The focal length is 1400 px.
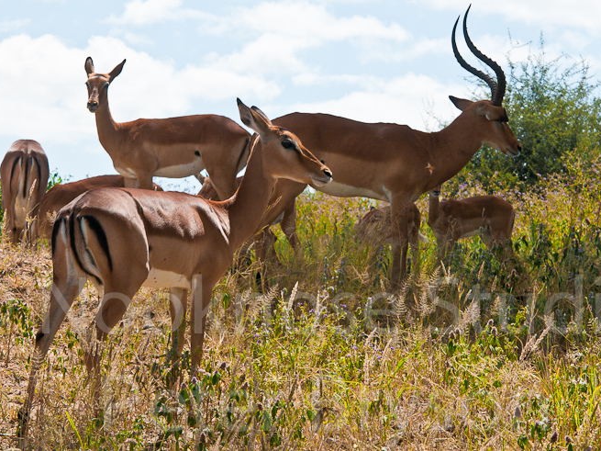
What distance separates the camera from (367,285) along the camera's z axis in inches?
530

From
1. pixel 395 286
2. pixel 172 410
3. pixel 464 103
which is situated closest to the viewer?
pixel 172 410

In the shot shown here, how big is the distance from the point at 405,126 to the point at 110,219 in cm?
873

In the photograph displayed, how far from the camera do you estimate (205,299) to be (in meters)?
8.51

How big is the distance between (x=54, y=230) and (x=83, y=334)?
2.00 ft

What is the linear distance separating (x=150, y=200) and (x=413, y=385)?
6.35 feet

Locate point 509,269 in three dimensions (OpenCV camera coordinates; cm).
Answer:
(194, 41, 1296)

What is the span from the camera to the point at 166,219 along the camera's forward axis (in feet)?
26.6

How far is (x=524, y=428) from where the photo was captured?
6867 millimetres

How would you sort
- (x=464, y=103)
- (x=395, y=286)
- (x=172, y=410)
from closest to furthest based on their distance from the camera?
(x=172, y=410) < (x=395, y=286) < (x=464, y=103)

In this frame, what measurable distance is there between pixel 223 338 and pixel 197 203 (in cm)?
141

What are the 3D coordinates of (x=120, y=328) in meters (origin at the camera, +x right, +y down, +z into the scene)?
(-1.17, 0.67, 9.09)

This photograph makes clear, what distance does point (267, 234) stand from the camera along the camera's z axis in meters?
15.2

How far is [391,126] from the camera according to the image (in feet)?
50.9

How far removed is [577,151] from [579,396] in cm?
2636

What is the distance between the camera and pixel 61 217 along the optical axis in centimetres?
740

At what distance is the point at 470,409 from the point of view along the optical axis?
7.12 m

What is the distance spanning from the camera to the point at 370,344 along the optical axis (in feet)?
31.7

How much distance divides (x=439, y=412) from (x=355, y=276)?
5.81 metres

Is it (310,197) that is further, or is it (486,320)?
(310,197)

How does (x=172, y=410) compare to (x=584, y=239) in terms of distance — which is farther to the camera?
(x=584, y=239)

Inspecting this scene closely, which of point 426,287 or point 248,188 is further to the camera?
point 426,287

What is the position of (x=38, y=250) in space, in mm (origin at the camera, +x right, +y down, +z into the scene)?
(-2855, 270, 15283)
